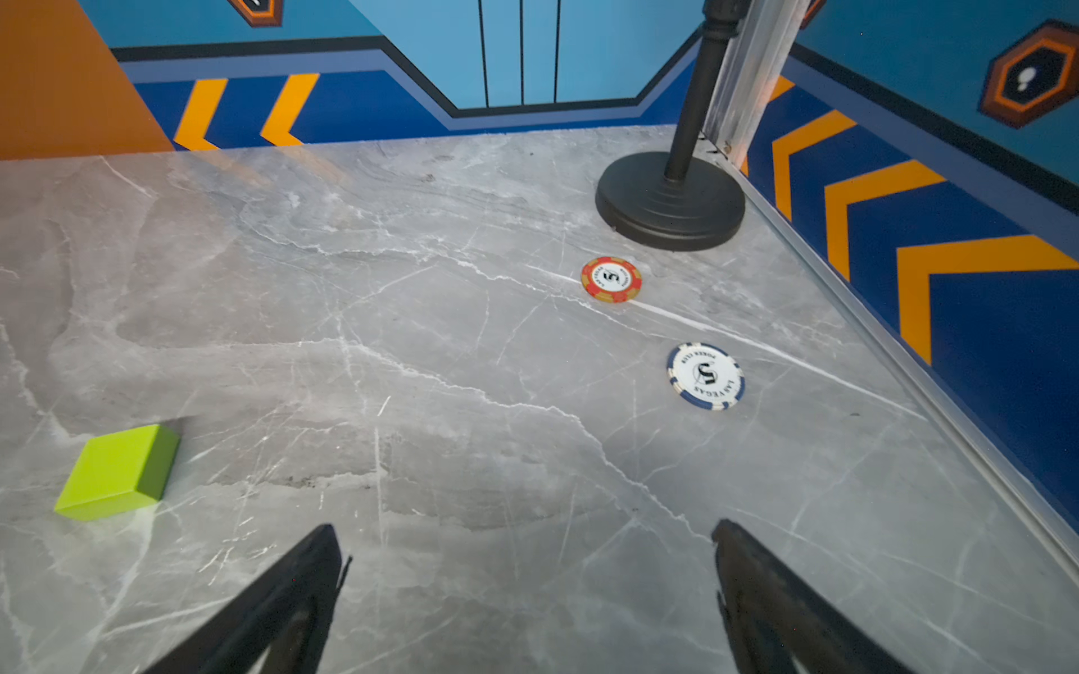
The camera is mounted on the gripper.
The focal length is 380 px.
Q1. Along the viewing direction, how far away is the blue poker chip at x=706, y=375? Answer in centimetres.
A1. about 20.8 cm

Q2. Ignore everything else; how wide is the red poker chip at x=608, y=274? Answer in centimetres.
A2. about 4.1 cm

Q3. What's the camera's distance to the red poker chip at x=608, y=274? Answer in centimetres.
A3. about 25.9 cm

